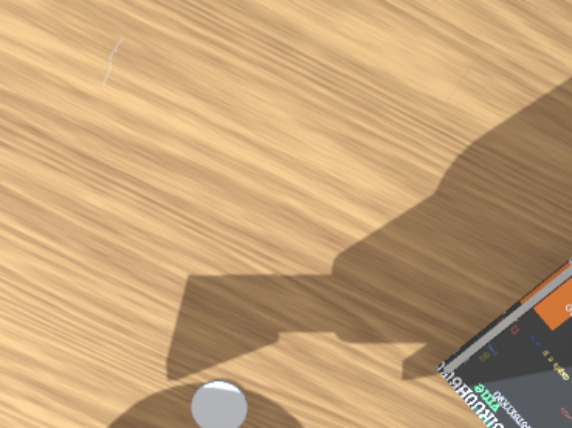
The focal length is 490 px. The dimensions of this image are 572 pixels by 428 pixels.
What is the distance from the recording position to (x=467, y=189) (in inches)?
6.85

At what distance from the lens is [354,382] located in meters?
0.178

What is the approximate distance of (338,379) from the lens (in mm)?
178

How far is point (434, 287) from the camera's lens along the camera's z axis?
17.6 cm

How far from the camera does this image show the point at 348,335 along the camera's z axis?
0.176 meters

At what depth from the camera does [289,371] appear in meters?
0.176

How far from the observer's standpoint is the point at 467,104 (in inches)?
6.75

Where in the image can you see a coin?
(219, 407)
